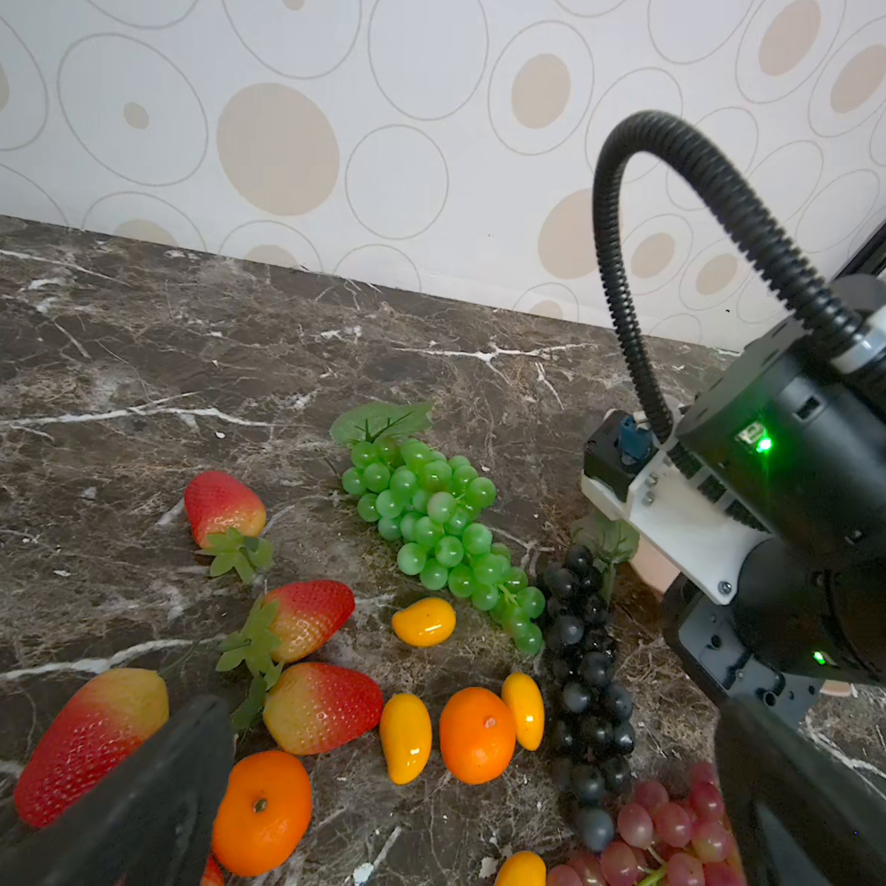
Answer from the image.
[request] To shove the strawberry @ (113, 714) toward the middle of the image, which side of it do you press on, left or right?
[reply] left
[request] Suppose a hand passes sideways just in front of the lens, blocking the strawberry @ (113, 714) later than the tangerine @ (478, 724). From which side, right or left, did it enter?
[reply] right
